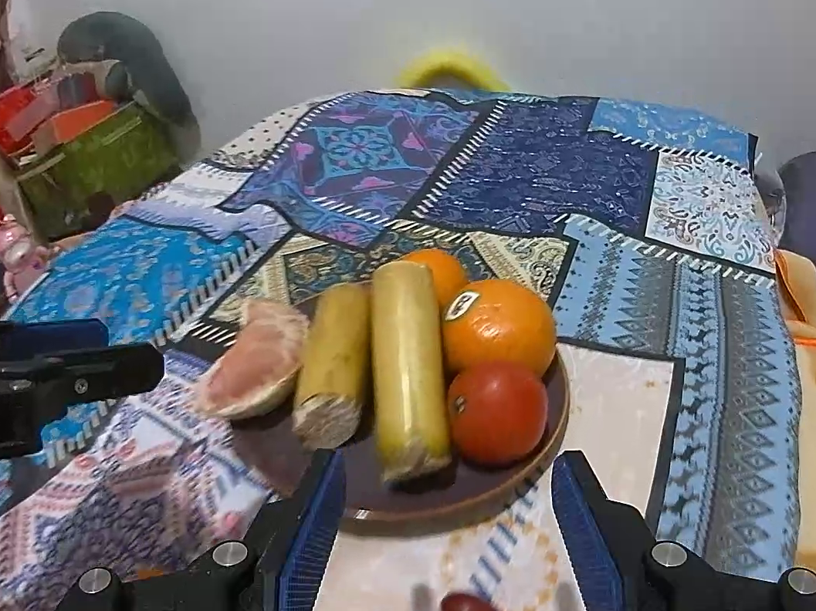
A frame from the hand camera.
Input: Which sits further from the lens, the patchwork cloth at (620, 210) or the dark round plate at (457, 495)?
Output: The patchwork cloth
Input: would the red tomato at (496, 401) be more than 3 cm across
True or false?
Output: True
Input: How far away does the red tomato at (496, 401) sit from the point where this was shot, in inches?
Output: 8.3 in
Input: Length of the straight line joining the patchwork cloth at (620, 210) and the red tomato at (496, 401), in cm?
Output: 26.5 cm
